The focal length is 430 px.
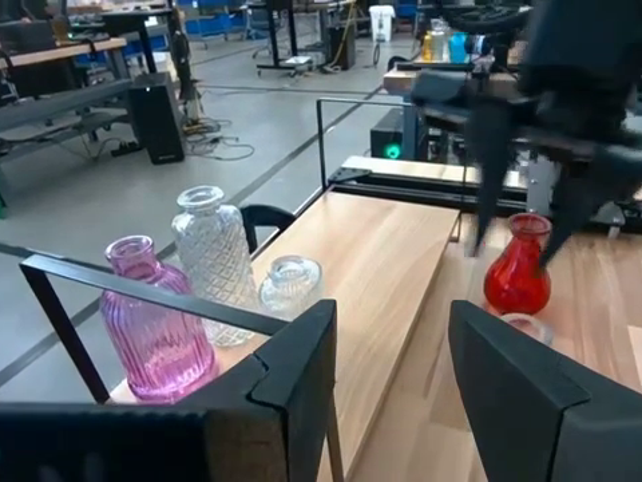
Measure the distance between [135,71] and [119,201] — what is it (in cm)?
156.7

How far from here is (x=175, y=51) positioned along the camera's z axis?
3977 mm

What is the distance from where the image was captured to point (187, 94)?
4.027 m

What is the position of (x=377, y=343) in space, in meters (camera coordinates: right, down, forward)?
(0.050, 0.089, 0.372)

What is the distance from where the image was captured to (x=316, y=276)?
34.2cm

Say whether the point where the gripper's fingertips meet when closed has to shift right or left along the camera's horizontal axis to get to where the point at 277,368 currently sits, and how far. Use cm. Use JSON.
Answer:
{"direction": "left", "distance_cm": 2.7}

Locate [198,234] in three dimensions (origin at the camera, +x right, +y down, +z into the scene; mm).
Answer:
(-91, -4, 333)

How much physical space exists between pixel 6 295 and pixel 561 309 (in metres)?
2.376

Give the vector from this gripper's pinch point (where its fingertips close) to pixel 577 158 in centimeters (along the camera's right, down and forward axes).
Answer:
(12.6, -6.7, 12.7)

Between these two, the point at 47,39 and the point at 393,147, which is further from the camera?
the point at 47,39

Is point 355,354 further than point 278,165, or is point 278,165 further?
point 278,165

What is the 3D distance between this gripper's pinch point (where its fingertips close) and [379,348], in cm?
27.0

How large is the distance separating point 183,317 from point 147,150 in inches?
140.55

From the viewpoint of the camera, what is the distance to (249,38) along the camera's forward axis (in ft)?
22.600

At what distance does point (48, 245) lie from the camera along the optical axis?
97.44 inches

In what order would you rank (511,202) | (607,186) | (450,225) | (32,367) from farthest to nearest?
(32,367)
(511,202)
(450,225)
(607,186)

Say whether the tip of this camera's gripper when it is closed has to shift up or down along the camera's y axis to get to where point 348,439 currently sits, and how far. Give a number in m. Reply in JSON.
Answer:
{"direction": "down", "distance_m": 0.117}

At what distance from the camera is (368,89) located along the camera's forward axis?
4941 millimetres

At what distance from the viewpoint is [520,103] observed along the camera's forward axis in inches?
9.24

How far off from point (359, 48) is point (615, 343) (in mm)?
6323

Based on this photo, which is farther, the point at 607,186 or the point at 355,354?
the point at 355,354

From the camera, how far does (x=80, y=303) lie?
1.987 meters

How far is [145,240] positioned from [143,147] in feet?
12.488

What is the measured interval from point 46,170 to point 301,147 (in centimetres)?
195.4

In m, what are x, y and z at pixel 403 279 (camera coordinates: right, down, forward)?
(0.086, 0.040, 0.447)

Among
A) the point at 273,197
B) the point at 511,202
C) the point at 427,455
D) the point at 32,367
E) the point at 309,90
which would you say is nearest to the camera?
the point at 427,455

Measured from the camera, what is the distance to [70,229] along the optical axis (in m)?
2.615
